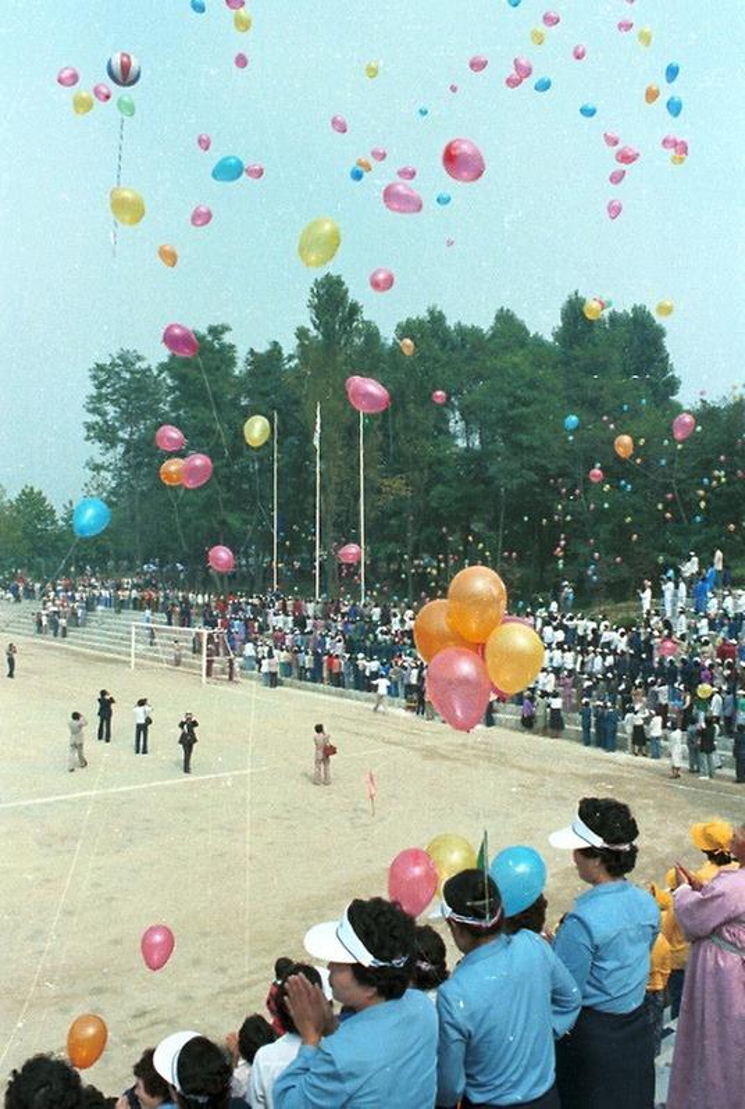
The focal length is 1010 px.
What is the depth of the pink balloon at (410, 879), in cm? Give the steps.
Edges: (414, 847), (414, 918)
Real size ≈ 38.3 cm
Size in pixels = 918 − 847 = 71 px
Distance = focal length × real size ÷ size in pixels = 1010 × 38.3 ÷ 71 = 544.8 cm
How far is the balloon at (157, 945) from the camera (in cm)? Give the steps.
Edges: (157, 924), (157, 971)
Real size ≈ 30.9 cm
Size in pixels = 971 − 924 = 47 px
Distance = focal length × real size ÷ size in pixels = 1010 × 30.9 ÷ 47 = 664.0 cm
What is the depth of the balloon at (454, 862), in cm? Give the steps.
Edges: (435, 869), (472, 845)
Real size ≈ 24.4 cm
Size in pixels = √((472 − 435)² + (869 − 845)²) = 44 px
Distance = focal length × real size ÷ size in pixels = 1010 × 24.4 ÷ 44 = 560.1 cm
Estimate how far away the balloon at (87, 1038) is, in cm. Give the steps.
Edges: (86, 1014), (86, 1070)
Real size ≈ 29.3 cm
Size in pixels = 1070 − 1014 = 56 px
Distance = focal length × real size ÷ size in pixels = 1010 × 29.3 ÷ 56 = 528.4 cm
